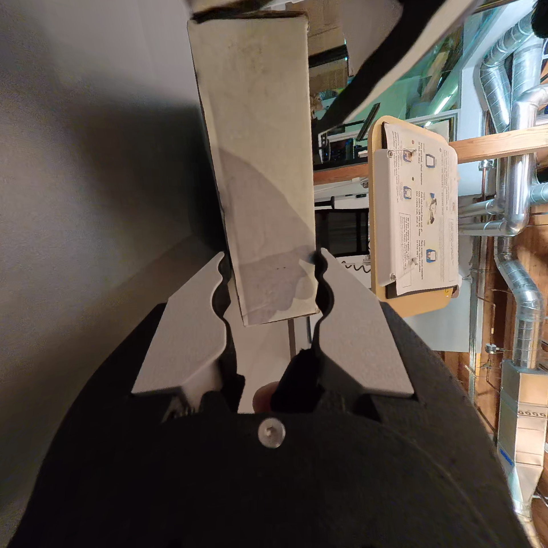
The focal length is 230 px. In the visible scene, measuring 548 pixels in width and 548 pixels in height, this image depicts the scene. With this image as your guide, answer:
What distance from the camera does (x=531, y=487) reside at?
269.0 cm

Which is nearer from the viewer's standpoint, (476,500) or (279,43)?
(476,500)

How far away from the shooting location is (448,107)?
360.1 centimetres

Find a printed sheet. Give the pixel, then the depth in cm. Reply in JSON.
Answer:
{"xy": [415, 207], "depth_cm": 41.5}

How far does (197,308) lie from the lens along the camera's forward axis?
8.7cm

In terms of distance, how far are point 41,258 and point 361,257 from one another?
4.600 meters

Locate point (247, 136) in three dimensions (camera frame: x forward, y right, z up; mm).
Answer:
(112, -13, 67)

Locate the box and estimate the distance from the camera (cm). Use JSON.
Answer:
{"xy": [261, 148], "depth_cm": 11.5}

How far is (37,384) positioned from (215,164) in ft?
0.378

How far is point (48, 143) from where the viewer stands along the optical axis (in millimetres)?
90

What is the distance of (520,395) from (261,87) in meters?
3.952

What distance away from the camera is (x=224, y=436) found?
0.049 m

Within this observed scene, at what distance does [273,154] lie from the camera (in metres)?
0.116

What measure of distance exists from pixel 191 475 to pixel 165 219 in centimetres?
13.8

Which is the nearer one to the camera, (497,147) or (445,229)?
(445,229)

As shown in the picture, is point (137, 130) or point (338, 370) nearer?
point (338, 370)

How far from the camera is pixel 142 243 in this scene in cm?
13.0

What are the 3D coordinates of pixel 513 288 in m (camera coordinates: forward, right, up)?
(2.660, 2.769, -0.170)

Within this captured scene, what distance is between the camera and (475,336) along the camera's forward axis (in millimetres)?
3837
